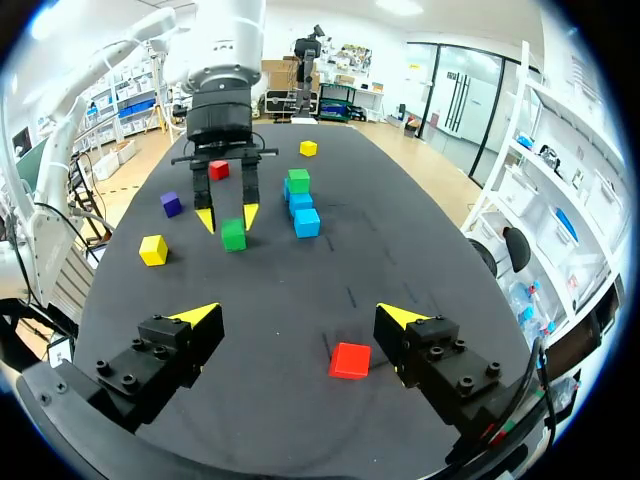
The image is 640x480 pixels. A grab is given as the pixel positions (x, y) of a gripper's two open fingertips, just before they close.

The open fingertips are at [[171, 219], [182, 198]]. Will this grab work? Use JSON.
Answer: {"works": true}

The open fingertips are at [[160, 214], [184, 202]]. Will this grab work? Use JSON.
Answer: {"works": true}

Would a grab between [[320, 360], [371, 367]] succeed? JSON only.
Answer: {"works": true}

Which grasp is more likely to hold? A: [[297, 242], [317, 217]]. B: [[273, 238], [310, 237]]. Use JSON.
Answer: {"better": "A", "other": "finger_hits_object"}

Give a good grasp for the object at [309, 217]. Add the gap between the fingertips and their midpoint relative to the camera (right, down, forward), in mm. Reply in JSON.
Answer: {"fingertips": [[288, 228], [323, 226]], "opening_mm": 53, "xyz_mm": [-1, -8, 311]}

